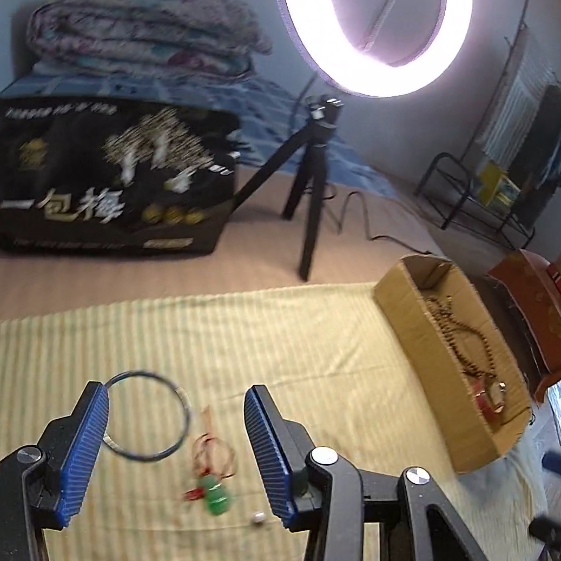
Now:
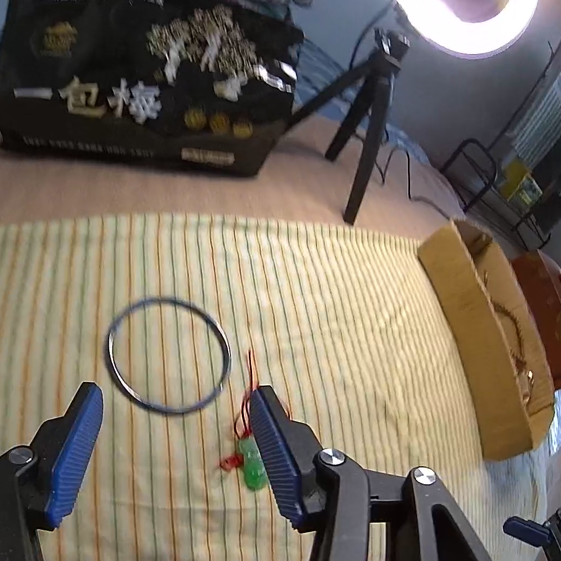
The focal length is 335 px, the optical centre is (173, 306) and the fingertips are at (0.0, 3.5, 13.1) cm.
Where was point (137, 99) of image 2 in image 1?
[103, 203]
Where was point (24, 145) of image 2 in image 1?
[14, 245]
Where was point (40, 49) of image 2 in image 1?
[18, 165]
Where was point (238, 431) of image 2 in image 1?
[198, 471]
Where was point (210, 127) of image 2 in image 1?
[165, 220]
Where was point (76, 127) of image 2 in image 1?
[55, 230]
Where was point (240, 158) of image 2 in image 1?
[196, 240]
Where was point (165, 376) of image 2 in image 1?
[139, 432]
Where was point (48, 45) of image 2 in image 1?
[24, 160]
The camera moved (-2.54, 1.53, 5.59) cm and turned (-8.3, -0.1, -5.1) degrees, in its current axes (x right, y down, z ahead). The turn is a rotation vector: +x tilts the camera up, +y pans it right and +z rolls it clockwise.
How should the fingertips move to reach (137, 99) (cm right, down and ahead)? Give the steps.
Match in image 1: (103, 203)
Lens distortion: too large to triangulate
Depth ≈ 21.2 cm
Right of the camera ≈ -2.6 cm
Down from the camera ≈ -15.3 cm
Offset = (right, down, depth) − fingertips = (-2.6, -15.3, 21.2) − (0.0, 3.5, 13.1) = (-2.6, -18.8, 8.1) cm
If I closed now, would that point be between the fingertips? no
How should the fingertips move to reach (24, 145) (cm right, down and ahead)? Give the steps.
Match in image 1: (14, 245)
Lens distortion: too large to triangulate
Depth ≈ 23.2 cm
Right of the camera ≈ -12.2 cm
Down from the camera ≈ -13.3 cm
Offset = (right, down, depth) − fingertips = (-12.2, -13.3, 23.2) − (0.0, 3.5, 13.1) = (-12.2, -16.8, 10.1) cm
If I closed now, would that point be between the fingertips? no
